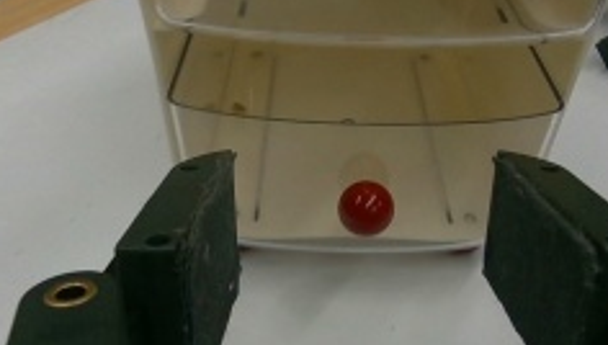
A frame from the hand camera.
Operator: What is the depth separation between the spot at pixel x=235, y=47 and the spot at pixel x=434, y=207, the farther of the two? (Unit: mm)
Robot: about 37 mm
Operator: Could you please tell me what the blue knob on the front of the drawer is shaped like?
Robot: It's red, and round like a ball.
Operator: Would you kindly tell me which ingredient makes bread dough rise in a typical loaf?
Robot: Yeast.
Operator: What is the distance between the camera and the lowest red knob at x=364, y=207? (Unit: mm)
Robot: about 174 mm
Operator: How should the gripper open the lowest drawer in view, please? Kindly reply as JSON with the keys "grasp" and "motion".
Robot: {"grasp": "close the jaws gently around the round knob", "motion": "pull slowly and straight outward, keeping the drawer level"}
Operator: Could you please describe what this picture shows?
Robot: A gripper's two dark jaws are open in front of a small, pale, see-through drawer unit with a round red knob, standing on a light surface.
